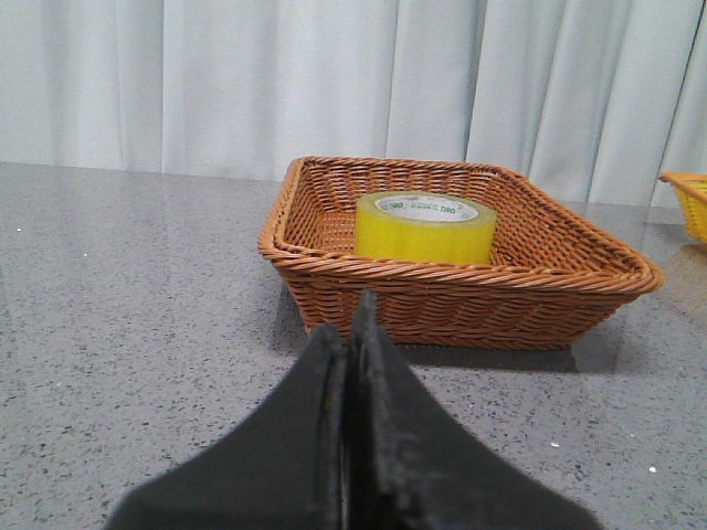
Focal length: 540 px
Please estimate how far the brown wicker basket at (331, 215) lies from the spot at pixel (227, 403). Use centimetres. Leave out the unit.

33.4

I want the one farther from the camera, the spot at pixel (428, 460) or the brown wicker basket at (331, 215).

brown wicker basket at (331, 215)

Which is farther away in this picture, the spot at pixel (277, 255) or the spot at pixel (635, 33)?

spot at pixel (635, 33)

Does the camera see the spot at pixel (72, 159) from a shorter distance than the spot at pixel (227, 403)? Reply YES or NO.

NO.

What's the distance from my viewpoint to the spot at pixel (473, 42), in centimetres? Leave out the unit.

73.3

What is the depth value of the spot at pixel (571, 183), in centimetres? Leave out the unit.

80.4

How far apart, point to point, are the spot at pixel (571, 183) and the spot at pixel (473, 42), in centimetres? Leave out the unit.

25.4

